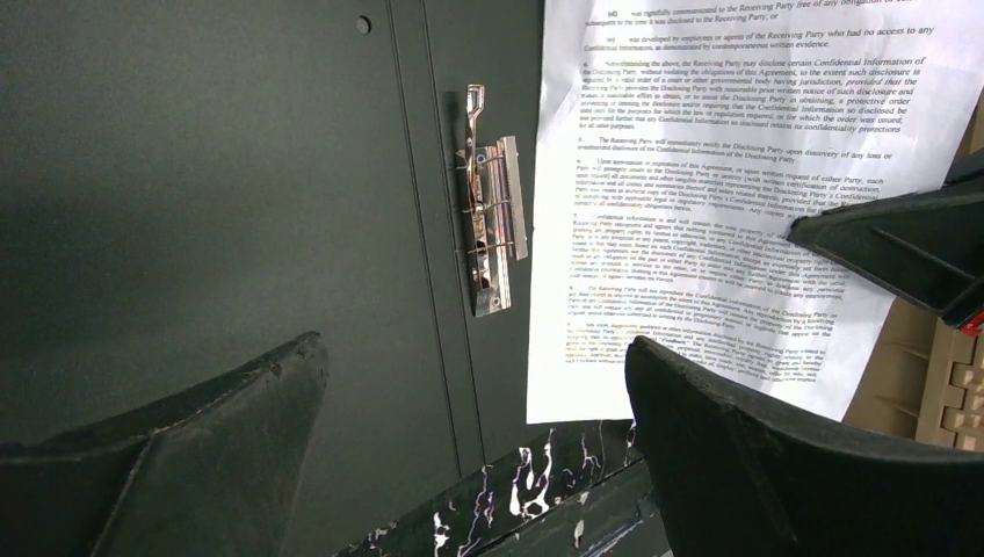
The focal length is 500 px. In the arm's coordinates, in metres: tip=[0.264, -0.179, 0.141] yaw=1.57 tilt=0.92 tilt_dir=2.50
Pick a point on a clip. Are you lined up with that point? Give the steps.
Clip: at (493, 221)
Going straight down, the gripper lands at: (319, 281)
Error right in the image ~ 0.097 m
Error up in the image ~ 0.026 m
Image right, in the arm's axes = (cos(yaw), sin(yaw)) = (cos(1.57), sin(1.57)) = (0.001, 1.000)
Image up, in the arm's axes = (-sin(yaw), cos(yaw)) = (-1.000, 0.001)
Move = error right * image right + error up * image up = 0.097 * (0.001, 1.000) + 0.026 * (-1.000, 0.001) = (-0.026, 0.097) m
New position = tip + move = (0.264, -0.179) + (-0.026, 0.097) = (0.238, -0.082) m
Length of the move = sqrt((-0.026)**2 + 0.097**2) = 0.100 m
Lined up (within 0.02 m)? 0.100 >= 0.02, so no
